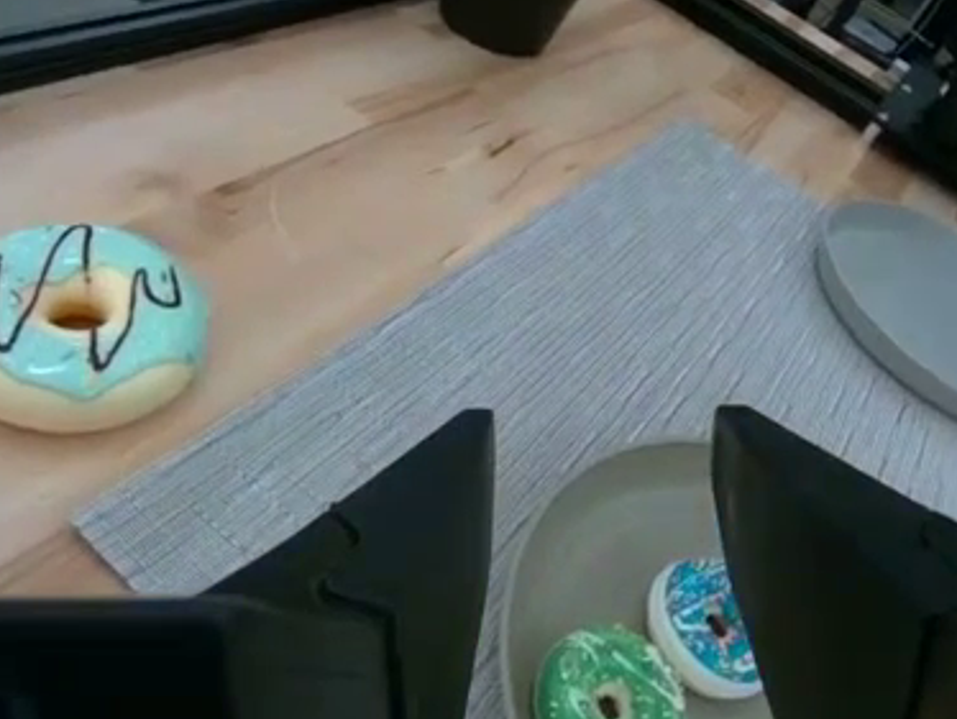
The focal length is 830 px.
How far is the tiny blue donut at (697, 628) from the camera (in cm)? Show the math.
True size ≈ 4.6 cm
Edge pixels: (675, 563), (719, 696)
Apparent size = √((719 − 675)² + (696 − 563)²) = 140 px
Depth = focal length × true size / apparent size = 830 × 4.6 / 140 = 27.3 cm
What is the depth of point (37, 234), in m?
0.288
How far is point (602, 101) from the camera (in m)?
0.585
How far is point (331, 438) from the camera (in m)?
0.308
